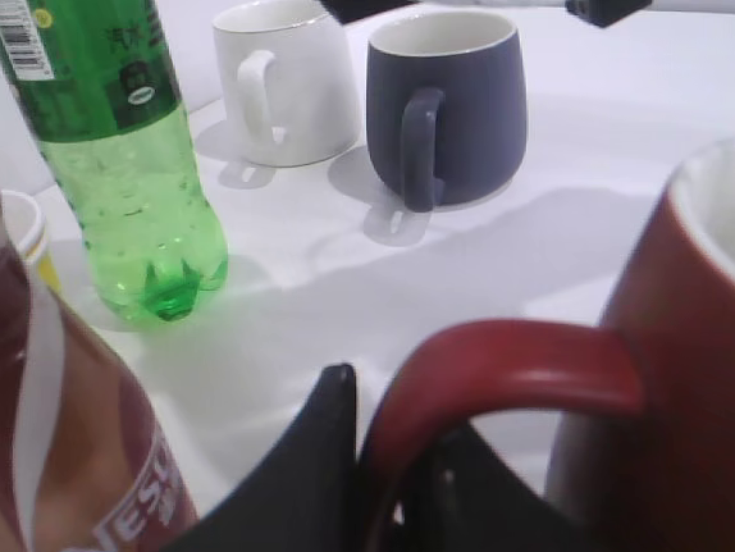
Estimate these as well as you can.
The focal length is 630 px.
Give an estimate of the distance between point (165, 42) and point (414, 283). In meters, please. approximately 0.148 meters
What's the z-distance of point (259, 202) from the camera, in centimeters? approximately 37.7 centimeters
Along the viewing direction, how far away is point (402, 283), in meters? approximately 0.295 meters
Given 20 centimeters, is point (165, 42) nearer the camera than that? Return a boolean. false
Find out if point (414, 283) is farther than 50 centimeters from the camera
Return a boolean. false
